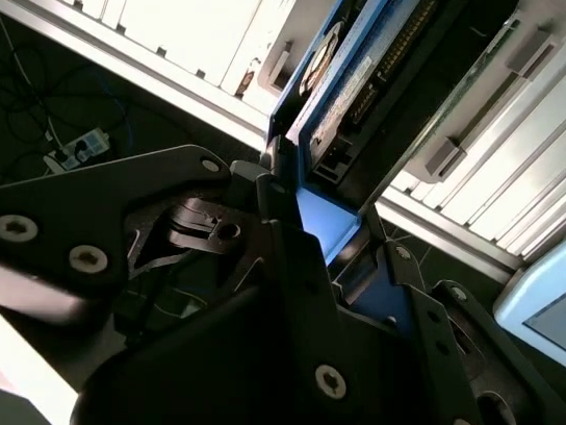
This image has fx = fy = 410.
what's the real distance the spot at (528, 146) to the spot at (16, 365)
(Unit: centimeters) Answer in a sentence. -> It comes to 44.6 centimeters.
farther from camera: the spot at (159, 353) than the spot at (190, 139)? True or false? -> False.
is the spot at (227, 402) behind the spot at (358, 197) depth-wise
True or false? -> False.
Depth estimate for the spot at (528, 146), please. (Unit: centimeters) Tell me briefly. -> About 40.1 centimeters.
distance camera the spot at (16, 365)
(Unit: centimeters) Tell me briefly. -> Estimated at 6.7 centimeters.
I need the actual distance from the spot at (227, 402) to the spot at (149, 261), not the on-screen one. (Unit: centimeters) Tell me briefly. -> Roughly 4.8 centimeters.
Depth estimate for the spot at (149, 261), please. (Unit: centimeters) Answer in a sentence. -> Its depth is about 10.0 centimeters.
